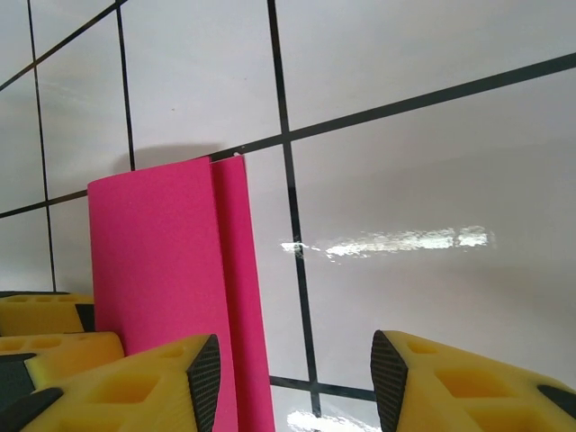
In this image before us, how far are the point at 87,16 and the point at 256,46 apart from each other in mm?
136

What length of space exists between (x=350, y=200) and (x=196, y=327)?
0.09 metres

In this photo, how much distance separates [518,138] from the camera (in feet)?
0.34

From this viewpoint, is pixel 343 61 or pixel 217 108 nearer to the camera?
pixel 343 61

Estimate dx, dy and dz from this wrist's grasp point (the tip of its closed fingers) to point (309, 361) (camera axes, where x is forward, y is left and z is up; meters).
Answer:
(0.049, -0.006, -0.022)

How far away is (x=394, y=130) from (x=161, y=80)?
0.409 feet

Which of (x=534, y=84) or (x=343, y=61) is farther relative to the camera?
(x=343, y=61)

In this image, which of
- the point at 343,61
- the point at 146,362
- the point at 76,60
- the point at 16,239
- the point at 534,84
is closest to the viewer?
the point at 146,362

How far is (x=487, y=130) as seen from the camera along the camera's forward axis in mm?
107

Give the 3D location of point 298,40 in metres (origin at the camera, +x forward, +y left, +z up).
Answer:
(0.139, -0.004, 0.071)

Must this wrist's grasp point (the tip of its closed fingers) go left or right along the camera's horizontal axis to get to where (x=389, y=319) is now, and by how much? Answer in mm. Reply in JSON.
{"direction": "right", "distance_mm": 33}

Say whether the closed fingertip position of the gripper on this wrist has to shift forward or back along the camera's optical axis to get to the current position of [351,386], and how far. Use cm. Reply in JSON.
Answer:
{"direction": "forward", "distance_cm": 3.9}

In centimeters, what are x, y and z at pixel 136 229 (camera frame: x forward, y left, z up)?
(17.6, 7.5, -0.5)

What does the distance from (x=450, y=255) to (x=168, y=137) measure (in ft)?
0.46

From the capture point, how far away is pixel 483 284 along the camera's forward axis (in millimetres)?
108

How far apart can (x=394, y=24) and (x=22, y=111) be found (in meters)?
0.28

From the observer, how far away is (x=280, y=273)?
147mm

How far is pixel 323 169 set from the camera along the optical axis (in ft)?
0.44

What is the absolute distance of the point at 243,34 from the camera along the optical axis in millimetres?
153

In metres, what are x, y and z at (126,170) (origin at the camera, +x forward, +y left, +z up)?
(0.199, 0.090, 0.028)

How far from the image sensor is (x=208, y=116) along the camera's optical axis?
0.17 meters

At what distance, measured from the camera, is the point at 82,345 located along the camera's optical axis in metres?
0.15

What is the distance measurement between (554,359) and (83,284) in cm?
24.3

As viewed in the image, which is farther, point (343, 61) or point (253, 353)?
point (253, 353)

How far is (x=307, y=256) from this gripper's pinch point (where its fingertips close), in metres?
0.05

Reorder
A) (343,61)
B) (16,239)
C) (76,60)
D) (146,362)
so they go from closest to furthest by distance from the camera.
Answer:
(146,362)
(343,61)
(76,60)
(16,239)

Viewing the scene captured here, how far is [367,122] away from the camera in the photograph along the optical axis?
0.13 meters
